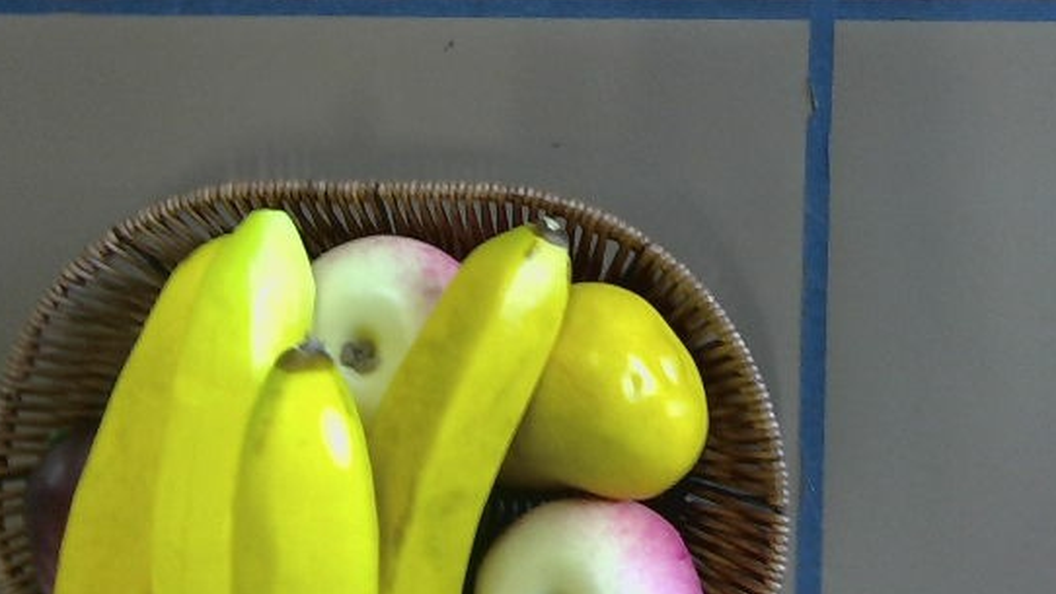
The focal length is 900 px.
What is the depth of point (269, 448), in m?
0.24
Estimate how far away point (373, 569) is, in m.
0.25
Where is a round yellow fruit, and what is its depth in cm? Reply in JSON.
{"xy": [612, 429], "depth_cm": 29.4}
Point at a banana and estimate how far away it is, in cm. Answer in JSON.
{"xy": [306, 513], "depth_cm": 24.1}
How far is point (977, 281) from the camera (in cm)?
36.1
